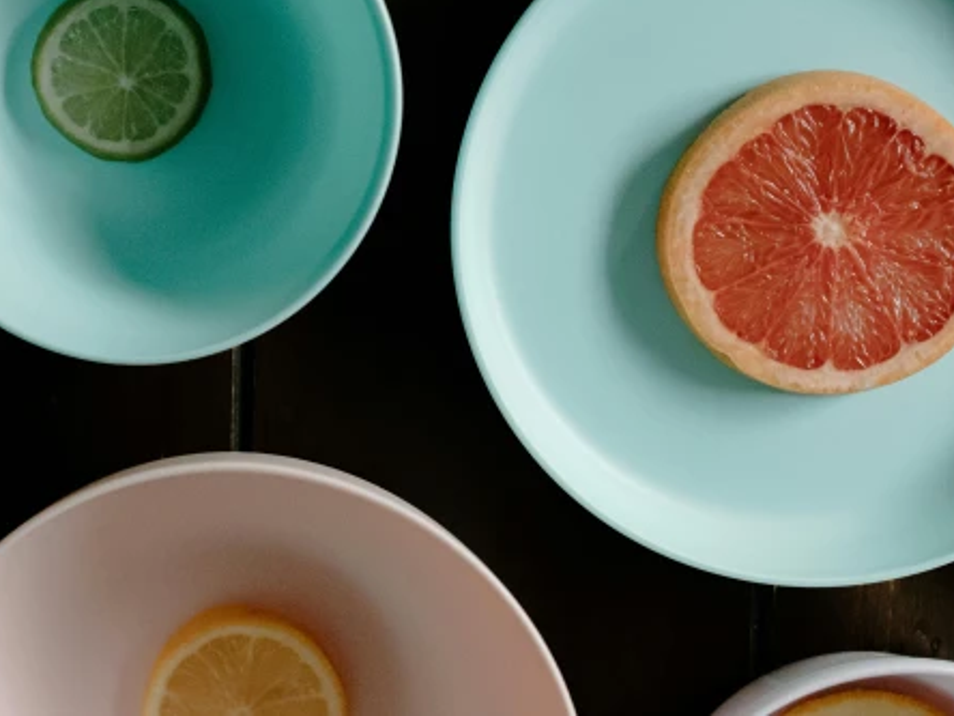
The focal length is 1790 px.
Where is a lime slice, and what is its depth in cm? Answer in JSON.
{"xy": [121, 72], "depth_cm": 53.2}
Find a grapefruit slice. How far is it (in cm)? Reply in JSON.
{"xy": [828, 233], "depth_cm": 52.2}
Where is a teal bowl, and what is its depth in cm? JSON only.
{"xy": [194, 194], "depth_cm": 53.4}
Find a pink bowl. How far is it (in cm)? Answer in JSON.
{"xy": [226, 551], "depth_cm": 51.9}
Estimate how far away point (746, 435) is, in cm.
53.0
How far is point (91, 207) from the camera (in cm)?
52.9
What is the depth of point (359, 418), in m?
0.541
